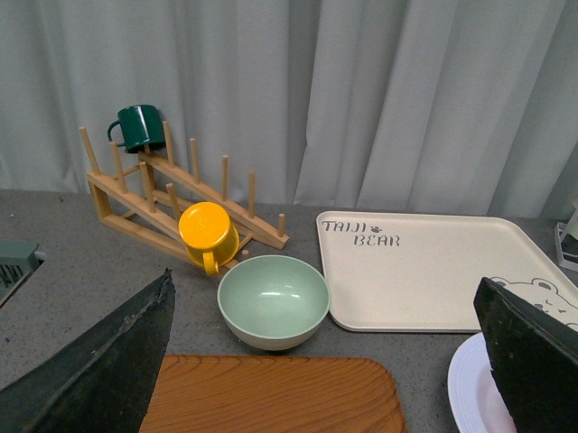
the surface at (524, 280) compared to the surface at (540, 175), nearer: surface at (524, 280)
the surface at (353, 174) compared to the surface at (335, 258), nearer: surface at (335, 258)
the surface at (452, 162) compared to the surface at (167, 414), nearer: surface at (167, 414)
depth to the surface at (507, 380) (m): 0.09
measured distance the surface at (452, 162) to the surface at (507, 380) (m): 0.65
